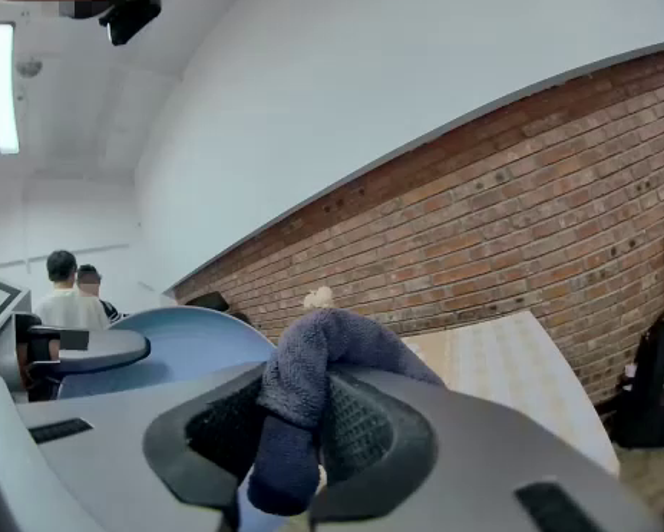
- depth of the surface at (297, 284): 1.298 m
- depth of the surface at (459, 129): 0.745 m
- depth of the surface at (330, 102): 0.785 m
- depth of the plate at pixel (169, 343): 0.197 m
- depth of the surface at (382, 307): 1.066 m
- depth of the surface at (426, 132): 0.686 m
